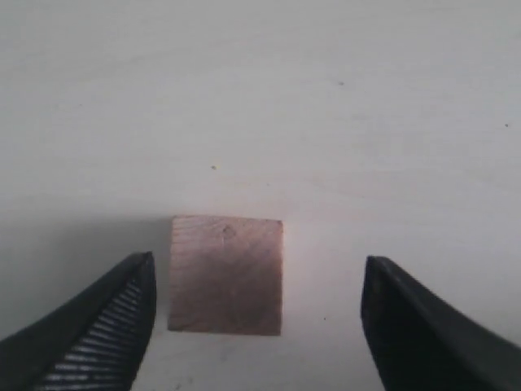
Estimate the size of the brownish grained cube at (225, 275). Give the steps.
True size ≈ 3.7 cm
Endpoints: (224, 332), (228, 217)
Apparent size = sqrt((228 - 224)^2 + (332 - 217)^2) = 115 px
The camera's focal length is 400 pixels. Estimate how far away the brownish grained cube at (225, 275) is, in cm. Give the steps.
Distance = focal length * true size / apparent size = 400 * 3.7 / 115 = 12.9 cm
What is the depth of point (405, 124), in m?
0.18
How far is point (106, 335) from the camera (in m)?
0.09
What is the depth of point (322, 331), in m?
0.17
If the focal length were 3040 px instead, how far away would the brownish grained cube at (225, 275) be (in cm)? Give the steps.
Distance = focal length * true size / apparent size = 3040 * 3.7 / 115 = 97.8 cm
